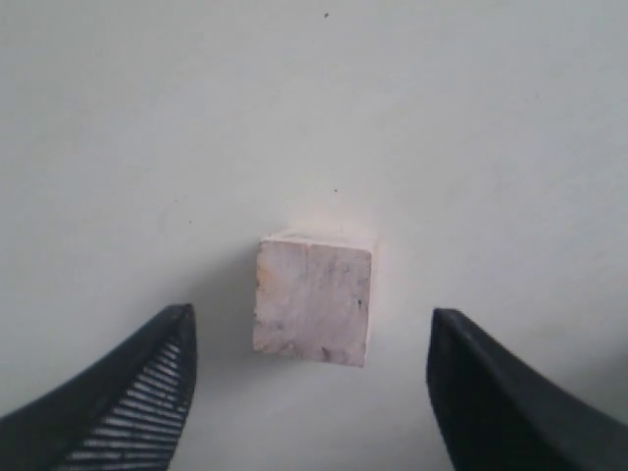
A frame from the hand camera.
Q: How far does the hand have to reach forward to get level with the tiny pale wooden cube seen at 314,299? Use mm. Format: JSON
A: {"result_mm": 34}
